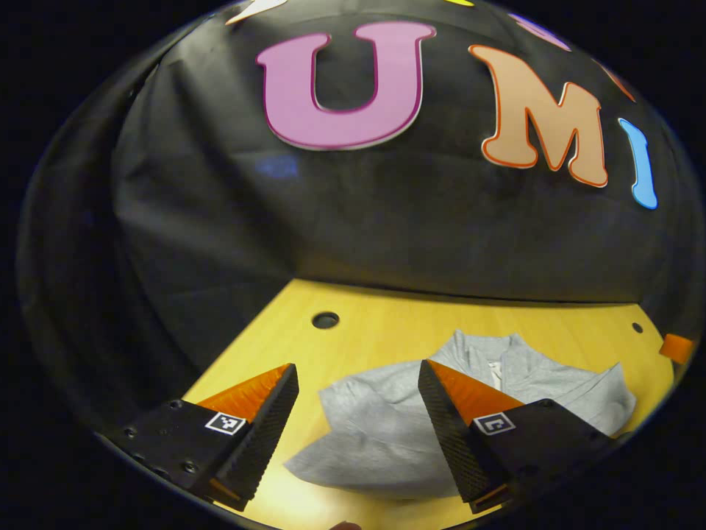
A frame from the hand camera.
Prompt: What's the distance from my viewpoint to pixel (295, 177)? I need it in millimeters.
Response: 355 mm.

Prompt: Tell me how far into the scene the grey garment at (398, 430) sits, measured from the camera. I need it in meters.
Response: It's roughly 0.207 m from the lens.

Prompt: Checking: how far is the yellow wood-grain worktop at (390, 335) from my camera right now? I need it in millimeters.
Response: Roughly 398 mm from the viewpoint.

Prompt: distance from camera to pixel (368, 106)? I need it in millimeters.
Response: 275 mm.

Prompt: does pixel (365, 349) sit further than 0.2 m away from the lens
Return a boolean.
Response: True

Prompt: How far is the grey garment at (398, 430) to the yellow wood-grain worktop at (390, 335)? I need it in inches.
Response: They're about 8.1 in apart.

